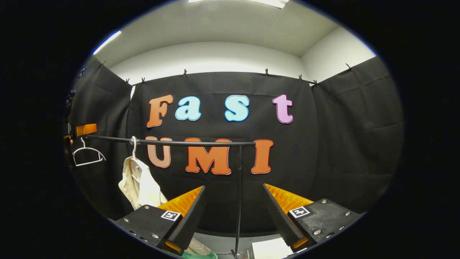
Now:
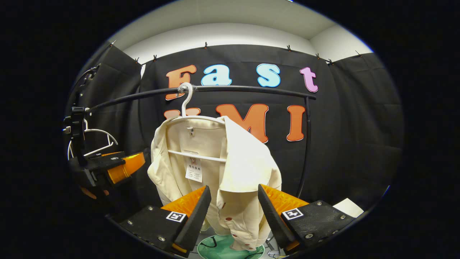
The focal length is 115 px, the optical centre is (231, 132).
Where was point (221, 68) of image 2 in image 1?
[193, 100]
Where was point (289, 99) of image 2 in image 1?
[256, 133]
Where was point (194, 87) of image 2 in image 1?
[137, 141]
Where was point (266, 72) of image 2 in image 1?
[234, 104]
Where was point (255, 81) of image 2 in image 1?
[222, 115]
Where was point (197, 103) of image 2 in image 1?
[170, 133]
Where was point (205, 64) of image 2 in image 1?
[180, 95]
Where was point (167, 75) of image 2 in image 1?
[150, 102]
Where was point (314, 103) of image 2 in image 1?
[288, 135]
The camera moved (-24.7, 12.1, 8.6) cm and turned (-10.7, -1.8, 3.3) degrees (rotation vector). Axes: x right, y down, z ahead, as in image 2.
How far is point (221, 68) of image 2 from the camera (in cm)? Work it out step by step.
In image 1: (193, 100)
Lens distortion: too large to triangulate
Depth by eye ≈ 81.0 cm
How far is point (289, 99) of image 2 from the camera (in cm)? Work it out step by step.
In image 1: (256, 133)
Lens distortion: too large to triangulate
Depth by eye ≈ 81.0 cm
